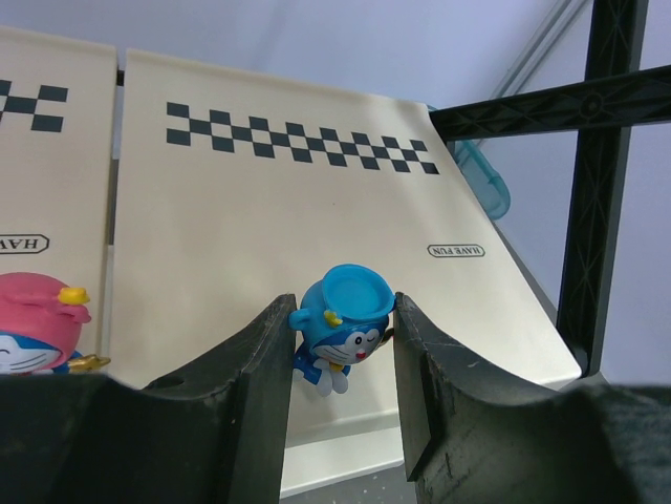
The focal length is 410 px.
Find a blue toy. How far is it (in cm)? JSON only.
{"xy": [341, 319], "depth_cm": 11.7}
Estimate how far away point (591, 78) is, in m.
0.240
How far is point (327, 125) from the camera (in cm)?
28.8
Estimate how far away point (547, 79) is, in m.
0.651
